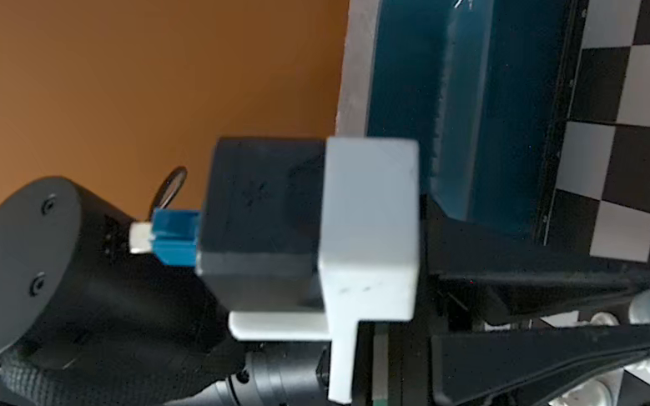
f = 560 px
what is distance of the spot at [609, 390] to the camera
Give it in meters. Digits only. 0.26
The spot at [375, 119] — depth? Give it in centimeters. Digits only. 46
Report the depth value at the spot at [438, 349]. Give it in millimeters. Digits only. 168
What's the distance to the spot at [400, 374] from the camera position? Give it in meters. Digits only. 0.17
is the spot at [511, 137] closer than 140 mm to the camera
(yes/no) No
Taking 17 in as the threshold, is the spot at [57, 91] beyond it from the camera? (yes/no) Yes
